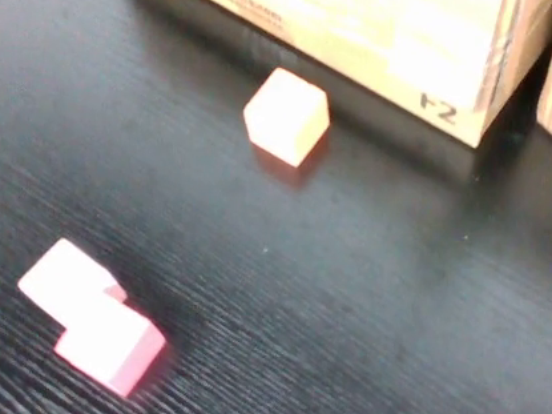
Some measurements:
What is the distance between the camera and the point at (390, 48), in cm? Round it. 45 centimetres.
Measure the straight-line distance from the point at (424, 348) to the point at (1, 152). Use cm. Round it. 28 centimetres.
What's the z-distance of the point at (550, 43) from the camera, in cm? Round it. 50 centimetres.
